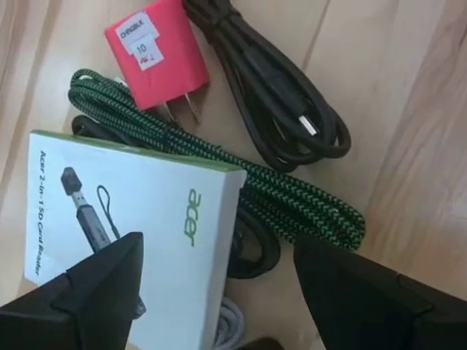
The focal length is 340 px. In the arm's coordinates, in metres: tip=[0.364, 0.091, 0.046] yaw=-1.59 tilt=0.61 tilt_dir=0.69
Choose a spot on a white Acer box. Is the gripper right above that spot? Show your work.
White Acer box: pixel (177, 262)
Where the gripper would land: (231, 241)
Gap right in the image ≈ -0.022 m
Gap up in the image ≈ -0.008 m
Image right, in the arm's axes = (cos(yaw), sin(yaw)) = (cos(-1.59), sin(-1.59)) = (-0.019, -1.000)
Image up, in the arm's axes = (-sin(yaw), cos(yaw)) = (1.000, -0.019)
Move = gap right * image right + gap up * image up = -0.022 * (-0.019, -1.000) + (-0.008) * (1.000, -0.019) = (-0.008, 0.022) m
Goal = tip + move = (0.364, 0.091) + (-0.008, 0.022) = (0.356, 0.113) m
Distance to move = sqrt((-0.008)^2 + 0.022^2) = 0.023 m
Lined up (within 0.02 m)? 0.023 >= 0.02, so no
